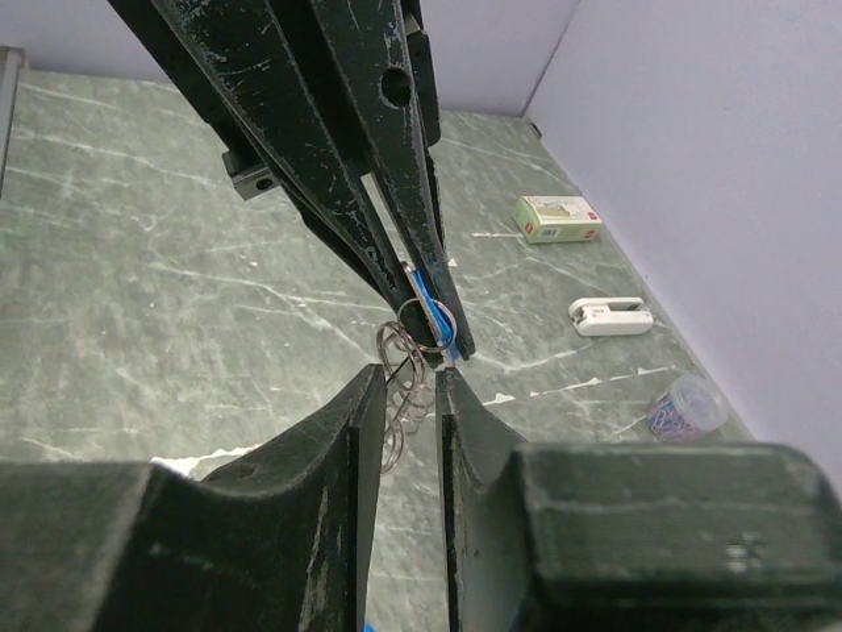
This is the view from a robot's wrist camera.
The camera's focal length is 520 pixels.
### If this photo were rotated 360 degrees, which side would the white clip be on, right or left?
right

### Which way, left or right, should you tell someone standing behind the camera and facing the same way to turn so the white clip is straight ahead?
right

